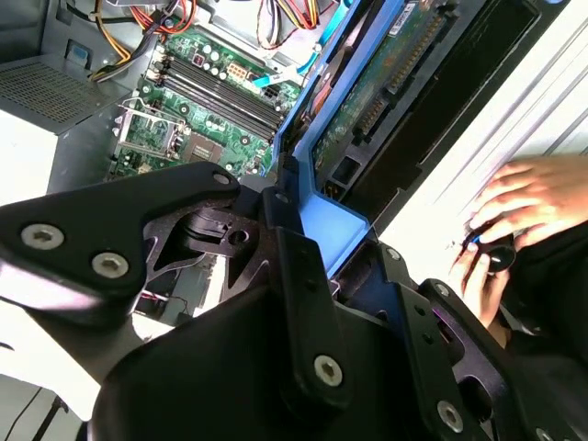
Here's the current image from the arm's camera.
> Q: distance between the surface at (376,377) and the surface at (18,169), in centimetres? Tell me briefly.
About 32.5 cm, straight-line.
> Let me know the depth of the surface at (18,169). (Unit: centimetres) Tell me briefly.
Depth: 28.7 cm.
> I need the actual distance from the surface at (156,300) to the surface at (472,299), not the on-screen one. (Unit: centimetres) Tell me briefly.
Roughly 40.4 cm.
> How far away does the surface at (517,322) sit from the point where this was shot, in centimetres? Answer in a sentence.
I'd say 62.2 cm.
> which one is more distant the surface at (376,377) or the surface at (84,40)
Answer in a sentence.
The surface at (84,40) is further.
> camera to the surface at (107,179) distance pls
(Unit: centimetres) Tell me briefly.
Depth: 45.0 cm.
